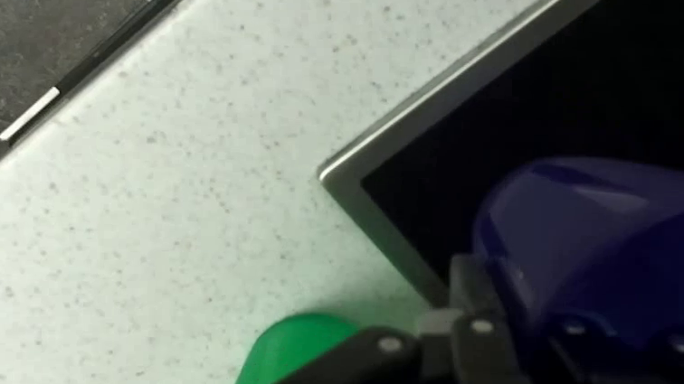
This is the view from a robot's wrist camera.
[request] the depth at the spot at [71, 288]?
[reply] 24.2cm.
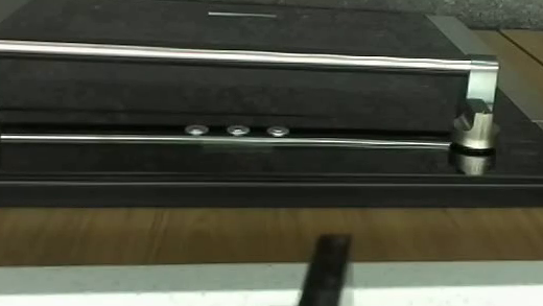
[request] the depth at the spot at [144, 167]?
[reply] 53.7cm.
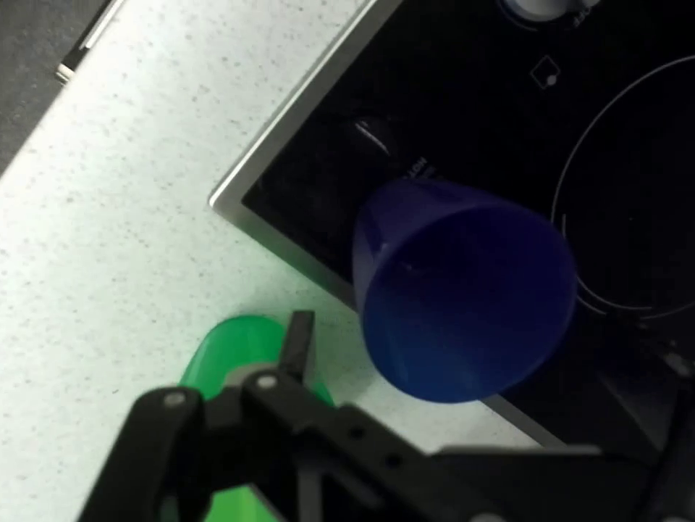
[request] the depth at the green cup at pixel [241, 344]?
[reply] 22.9cm.
